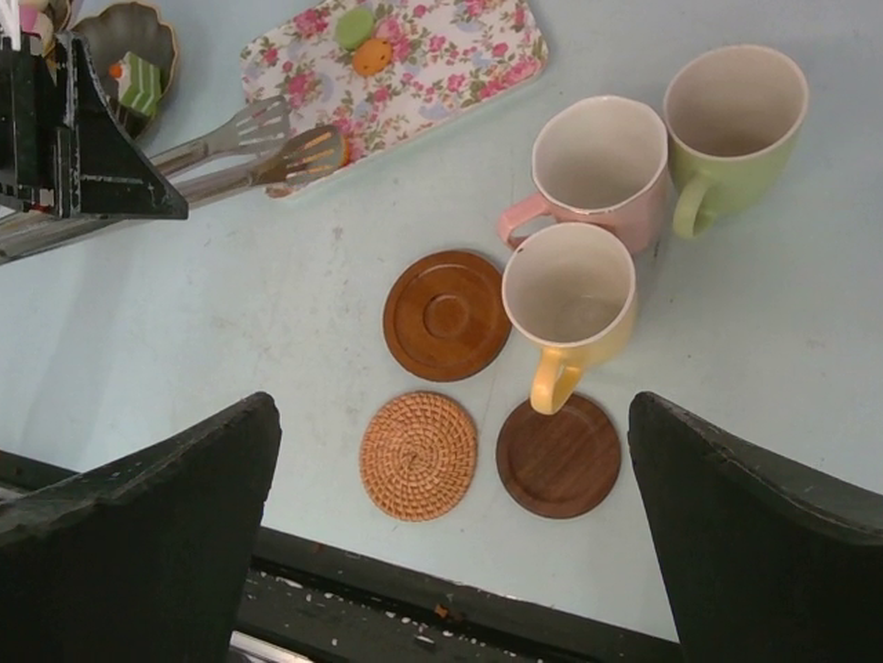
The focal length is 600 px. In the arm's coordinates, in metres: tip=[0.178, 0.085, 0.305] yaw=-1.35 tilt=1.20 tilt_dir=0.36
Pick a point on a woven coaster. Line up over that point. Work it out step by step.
Woven coaster: at (417, 452)
Going straight down, the gripper lands at: (593, 473)
Error right in the picture ≈ -0.134 m
Error up in the picture ≈ 0.019 m
Picture right, in the arm's axes = (cos(yaw), sin(yaw)) = (cos(-1.35), sin(-1.35)) = (0.219, -0.976)
Picture up, in the arm's axes = (-sin(yaw), cos(yaw)) = (0.976, 0.219)
Move = error right × picture right + error up × picture up = -0.134 × (0.219, -0.976) + 0.019 × (0.976, 0.219) = (-0.011, 0.135) m
Target = tip + move = (0.178, 0.085) + (-0.011, 0.135) = (0.167, 0.220) m
Distance to move = √((-0.011)² + 0.135²) = 0.135 m
Lined up before moving (within 0.02 m)? 0.135 ≥ 0.02, so no
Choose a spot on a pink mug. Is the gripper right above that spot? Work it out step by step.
Pink mug: at (600, 145)
Going straight down, the gripper lands at: (593, 473)
Error right in the picture ≈ 0.029 m
Error up in the picture ≈ 0.210 m
Picture right, in the arm's axes = (cos(yaw), sin(yaw)) = (cos(-1.35), sin(-1.35)) = (0.219, -0.976)
Picture up, in the arm's axes = (-sin(yaw), cos(yaw)) = (0.976, 0.219)
Move = error right × picture right + error up × picture up = 0.029 × (0.219, -0.976) + 0.210 × (0.976, 0.219) = (0.211, 0.018) m
Target = tip + move = (0.178, 0.085) + (0.211, 0.018) = (0.389, 0.103) m
Distance to move = √(0.211² + 0.018²) = 0.212 m
Lined up (within 0.02 m)? 0.212 ≥ 0.02, so no
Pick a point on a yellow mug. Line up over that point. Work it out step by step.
Yellow mug: at (567, 279)
Going straight down, the gripper lands at: (593, 473)
Error right in the picture ≈ -0.004 m
Error up in the picture ≈ 0.130 m
Picture right, in the arm's axes = (cos(yaw), sin(yaw)) = (cos(-1.35), sin(-1.35)) = (0.219, -0.976)
Picture up, in the arm's axes = (-sin(yaw), cos(yaw)) = (0.976, 0.219)
Move = error right × picture right + error up × picture up = -0.004 × (0.219, -0.976) + 0.130 × (0.976, 0.219) = (0.126, 0.032) m
Target = tip + move = (0.178, 0.085) + (0.126, 0.032) = (0.304, 0.117) m
Distance to move = √(0.126² + 0.032²) = 0.130 m
Lined up before moving (within 0.02 m)? 0.130 ≥ 0.02, so no
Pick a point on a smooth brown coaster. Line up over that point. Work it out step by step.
Smooth brown coaster: at (446, 321)
Going straight down, the gripper lands at: (593, 473)
Error right in the picture ≈ -0.110 m
Error up in the picture ≈ 0.124 m
Picture right, in the arm's axes = (cos(yaw), sin(yaw)) = (cos(-1.35), sin(-1.35)) = (0.219, -0.976)
Picture up, in the arm's axes = (-sin(yaw), cos(yaw)) = (0.976, 0.219)
Move = error right × picture right + error up × picture up = -0.110 × (0.219, -0.976) + 0.124 × (0.976, 0.219) = (0.097, 0.135) m
Target = tip + move = (0.178, 0.085) + (0.097, 0.135) = (0.275, 0.220) m
Distance to move = √(0.097² + 0.135²) = 0.166 m
Lined up before moving (within 0.02 m)? 0.166 ≥ 0.02, so no
